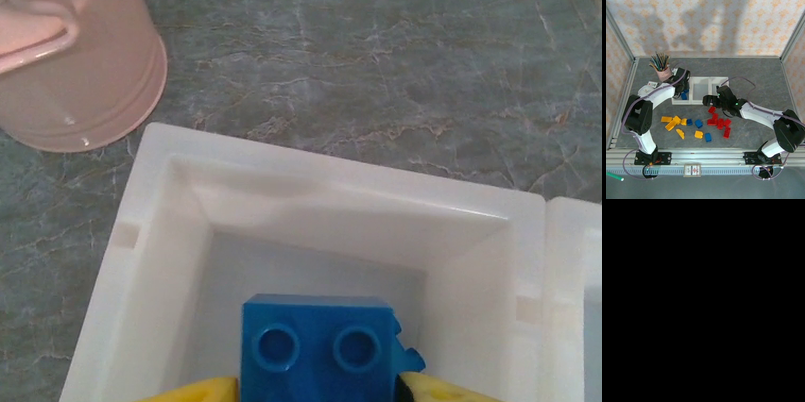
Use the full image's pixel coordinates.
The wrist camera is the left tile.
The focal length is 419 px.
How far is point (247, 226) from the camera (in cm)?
17.0
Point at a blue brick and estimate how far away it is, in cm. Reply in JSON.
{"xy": [312, 394], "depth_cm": 8.1}
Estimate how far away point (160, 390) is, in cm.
14.9
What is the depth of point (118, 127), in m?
0.20
